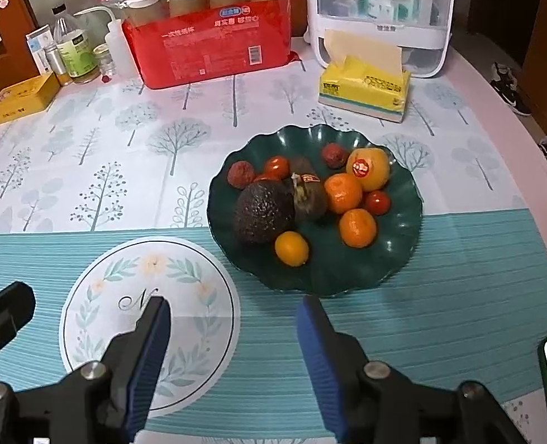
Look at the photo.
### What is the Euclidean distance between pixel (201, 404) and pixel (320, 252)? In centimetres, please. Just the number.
18.8

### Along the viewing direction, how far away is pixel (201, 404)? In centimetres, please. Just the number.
26.7

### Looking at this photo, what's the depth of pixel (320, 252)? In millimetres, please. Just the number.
348

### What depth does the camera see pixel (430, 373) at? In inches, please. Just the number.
10.7

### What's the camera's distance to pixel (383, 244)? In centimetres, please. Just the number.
33.9

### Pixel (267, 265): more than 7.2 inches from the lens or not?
Yes

